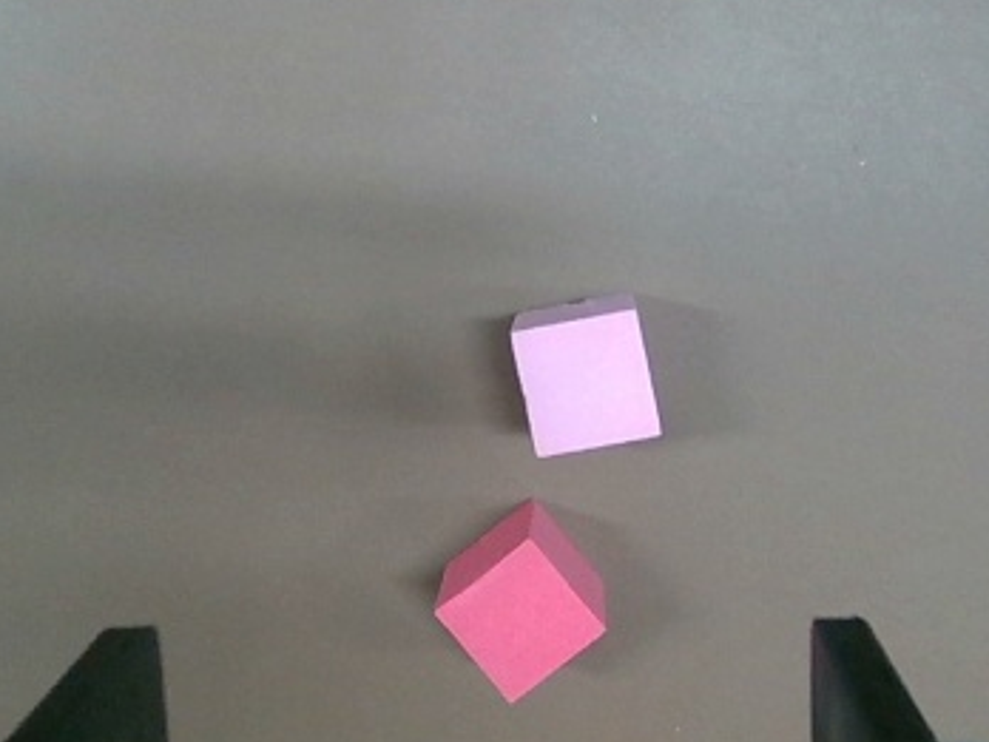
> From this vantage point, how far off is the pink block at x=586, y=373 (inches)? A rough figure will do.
Roughly 20 inches
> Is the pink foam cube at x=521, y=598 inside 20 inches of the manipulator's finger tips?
Yes
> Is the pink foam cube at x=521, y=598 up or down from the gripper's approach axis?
Down
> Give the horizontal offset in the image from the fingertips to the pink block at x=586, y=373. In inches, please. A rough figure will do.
Right 1 inch
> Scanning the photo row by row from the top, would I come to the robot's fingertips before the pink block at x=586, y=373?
No
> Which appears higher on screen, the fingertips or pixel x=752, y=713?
The fingertips
